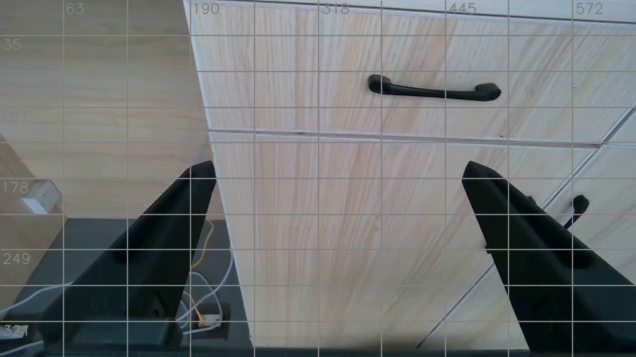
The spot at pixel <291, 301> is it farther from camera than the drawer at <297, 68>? yep
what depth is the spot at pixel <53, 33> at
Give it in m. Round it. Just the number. 0.75
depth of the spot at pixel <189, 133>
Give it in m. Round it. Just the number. 0.94
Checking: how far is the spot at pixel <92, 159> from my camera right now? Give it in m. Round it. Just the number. 1.02
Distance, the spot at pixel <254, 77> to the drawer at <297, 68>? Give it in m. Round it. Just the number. 0.04
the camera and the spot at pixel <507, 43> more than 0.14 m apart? yep
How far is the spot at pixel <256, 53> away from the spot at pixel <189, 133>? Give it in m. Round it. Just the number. 0.73
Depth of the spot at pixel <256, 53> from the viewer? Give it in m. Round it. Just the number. 0.28
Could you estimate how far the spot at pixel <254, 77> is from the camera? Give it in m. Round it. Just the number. 0.30
